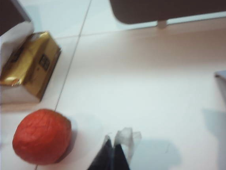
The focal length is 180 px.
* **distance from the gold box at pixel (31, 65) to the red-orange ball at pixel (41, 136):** 15 centimetres
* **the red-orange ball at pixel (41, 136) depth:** 22 centimetres
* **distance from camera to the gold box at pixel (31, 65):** 32 centimetres
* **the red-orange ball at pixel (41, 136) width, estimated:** 7 centimetres
